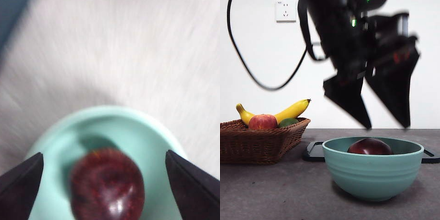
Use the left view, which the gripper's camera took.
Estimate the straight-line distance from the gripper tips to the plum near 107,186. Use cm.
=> 3.6 cm
